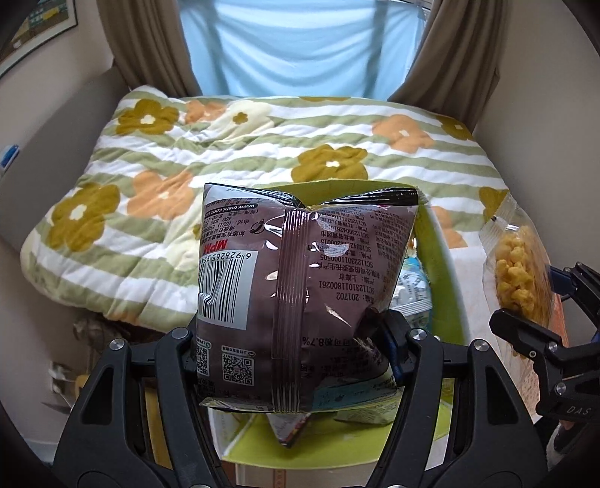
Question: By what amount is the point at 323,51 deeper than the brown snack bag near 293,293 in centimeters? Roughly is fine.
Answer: 96 cm

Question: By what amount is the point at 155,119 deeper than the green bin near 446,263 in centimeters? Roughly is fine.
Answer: 61 cm

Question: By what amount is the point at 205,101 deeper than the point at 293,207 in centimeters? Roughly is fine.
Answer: 94 cm

